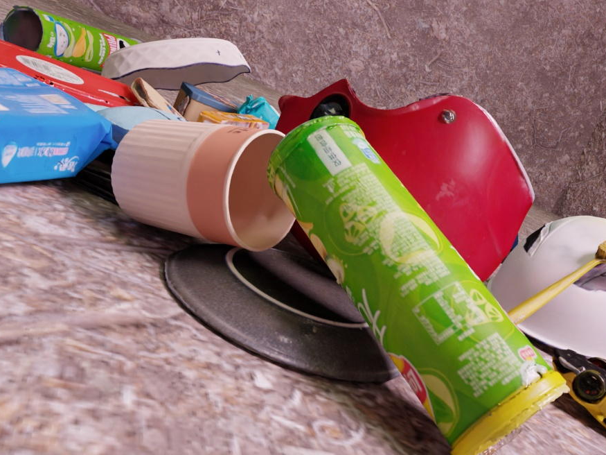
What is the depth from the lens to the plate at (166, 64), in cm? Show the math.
Edges: (101, 74), (247, 62)
Actual size across the line of sight ≈ 20.9 cm
Size in pixels = √((247 - 101)² + (74 - 62)²) = 146 px
Focal length ≈ 640 px
Depth = focal length · actual size / size in pixels = 640 · 20.9 / 146 = 91.6 cm
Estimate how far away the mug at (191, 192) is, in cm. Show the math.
Edges: (112, 191), (290, 211)
Actual size across the line of sight ≈ 12.9 cm
Size in pixels = √((290 - 112)² + (211 - 191)²) = 179 px
Depth = focal length · actual size / size in pixels = 640 · 12.9 / 179 = 46.1 cm
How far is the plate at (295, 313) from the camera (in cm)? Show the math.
Edges: (164, 274), (397, 371)
Actual size across the line of sight ≈ 17.4 cm
Size in pixels = √((397 - 164)² + (371 - 274)²) = 252 px
Depth = focal length · actual size / size in pixels = 640 · 17.4 / 252 = 44.2 cm
